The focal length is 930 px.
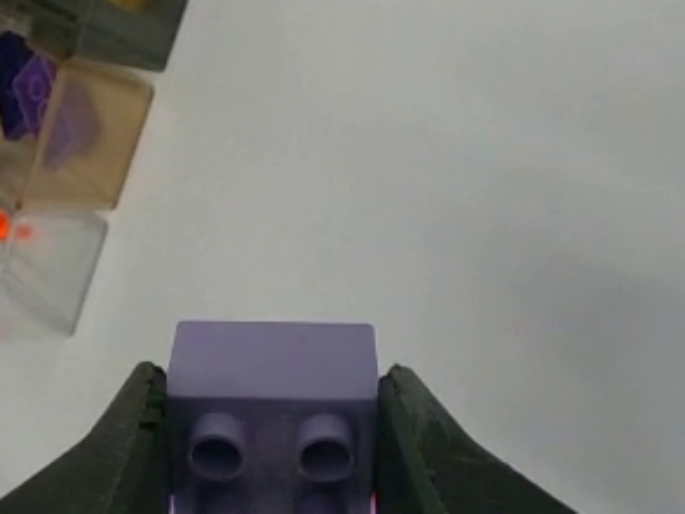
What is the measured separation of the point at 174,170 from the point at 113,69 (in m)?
0.06

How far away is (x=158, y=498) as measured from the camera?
9.0 cm

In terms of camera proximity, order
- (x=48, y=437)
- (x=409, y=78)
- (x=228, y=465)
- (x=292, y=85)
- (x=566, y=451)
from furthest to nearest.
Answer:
(x=48, y=437)
(x=292, y=85)
(x=409, y=78)
(x=566, y=451)
(x=228, y=465)

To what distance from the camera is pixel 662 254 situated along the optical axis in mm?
334

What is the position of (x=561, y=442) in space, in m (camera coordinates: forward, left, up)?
(0.353, -0.082, -0.070)

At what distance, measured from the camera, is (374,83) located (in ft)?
1.34

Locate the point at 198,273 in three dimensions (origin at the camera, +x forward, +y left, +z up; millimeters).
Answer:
(468, 74, -8)

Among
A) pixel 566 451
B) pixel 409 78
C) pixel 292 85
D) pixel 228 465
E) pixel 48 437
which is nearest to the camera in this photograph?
pixel 228 465

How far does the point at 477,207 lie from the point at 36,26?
0.27 m

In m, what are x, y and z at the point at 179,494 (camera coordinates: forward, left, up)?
(0.091, 0.016, -0.023)

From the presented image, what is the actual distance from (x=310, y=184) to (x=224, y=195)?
5.5 centimetres

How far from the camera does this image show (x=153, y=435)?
11.2 cm

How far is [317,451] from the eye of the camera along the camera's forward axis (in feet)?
0.44

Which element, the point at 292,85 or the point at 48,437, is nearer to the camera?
the point at 292,85

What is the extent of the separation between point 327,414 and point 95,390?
1.334 ft

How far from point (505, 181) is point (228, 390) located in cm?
25.4

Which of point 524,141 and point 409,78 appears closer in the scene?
point 524,141

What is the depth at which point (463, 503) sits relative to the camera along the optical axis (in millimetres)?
89

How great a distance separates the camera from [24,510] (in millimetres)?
84

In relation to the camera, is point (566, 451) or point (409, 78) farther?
point (409, 78)

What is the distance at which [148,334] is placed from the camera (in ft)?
1.60

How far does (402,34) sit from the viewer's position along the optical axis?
1.314 feet
